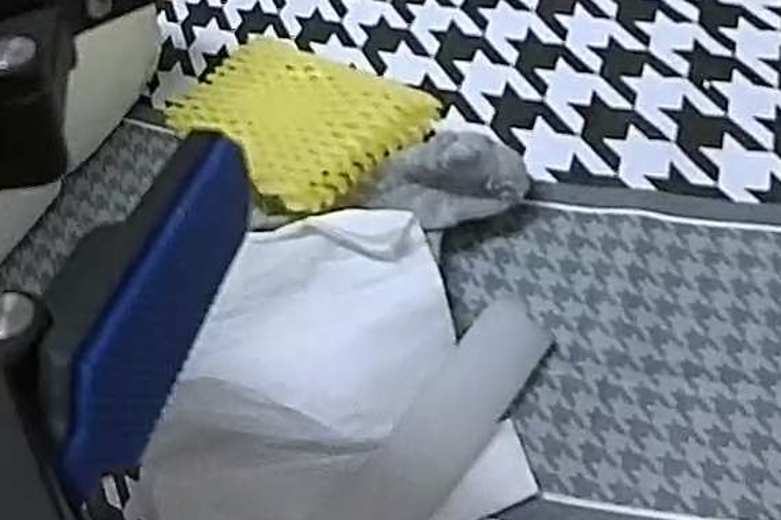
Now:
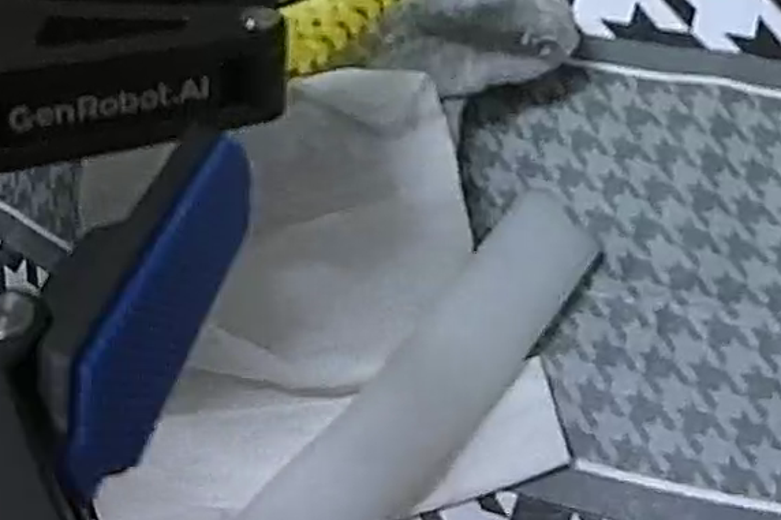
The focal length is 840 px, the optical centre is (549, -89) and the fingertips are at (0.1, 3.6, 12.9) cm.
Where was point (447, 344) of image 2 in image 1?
[439, 412]
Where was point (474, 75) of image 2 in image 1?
[449, 213]
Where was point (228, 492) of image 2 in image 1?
out of view
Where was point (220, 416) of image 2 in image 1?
[276, 468]
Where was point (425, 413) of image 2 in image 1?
[426, 463]
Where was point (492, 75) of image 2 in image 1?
[462, 213]
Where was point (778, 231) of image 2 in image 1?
[689, 322]
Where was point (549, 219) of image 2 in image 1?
[512, 318]
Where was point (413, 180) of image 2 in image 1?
[407, 292]
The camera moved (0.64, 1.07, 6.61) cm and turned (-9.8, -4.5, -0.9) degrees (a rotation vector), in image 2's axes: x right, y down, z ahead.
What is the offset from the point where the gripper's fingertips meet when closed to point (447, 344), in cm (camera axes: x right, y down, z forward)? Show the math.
Same point in image 1: (439, 412)
Lens distortion: too large to triangulate
Estimated depth ≈ 15.9 cm
Right of the camera ≈ -2.1 cm
Down from the camera ≈ 9.1 cm
Offset = (right, down, depth) - fingertips = (-2.1, 9.1, 15.9) - (0.1, 3.6, 12.9) = (-2.2, 5.5, 3.0) cm
Is that point where the fingertips would close? no
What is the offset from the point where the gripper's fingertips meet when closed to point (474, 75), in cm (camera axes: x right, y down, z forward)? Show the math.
Same point in image 1: (449, 213)
Lens distortion: too large to triangulate
Estimated depth ≈ 21.1 cm
Right of the camera = (x - centre x) × depth / focal length = (474 - 549) × 21.1 / 840 = -1.9 cm
Down from the camera = (y - centre y) × depth / focal length = (75 - (-89)) × 21.1 / 840 = 4.1 cm
Offset = (right, down, depth) - fingertips = (-1.9, 4.1, 21.1) - (0.1, 3.6, 12.9) = (-2.0, 0.5, 8.2) cm
Is that point where the fingertips would close? no
